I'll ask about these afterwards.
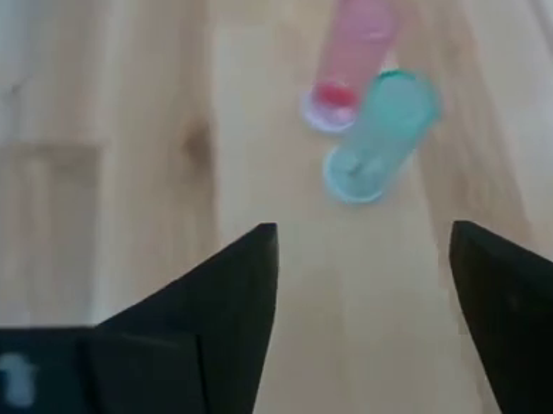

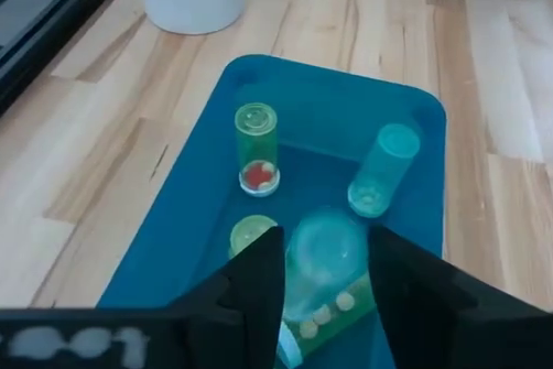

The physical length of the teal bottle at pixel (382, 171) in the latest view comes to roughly 6.6cm.
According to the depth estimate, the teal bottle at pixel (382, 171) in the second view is 19.6cm from the camera.
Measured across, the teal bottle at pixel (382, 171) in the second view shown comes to 2.3cm.
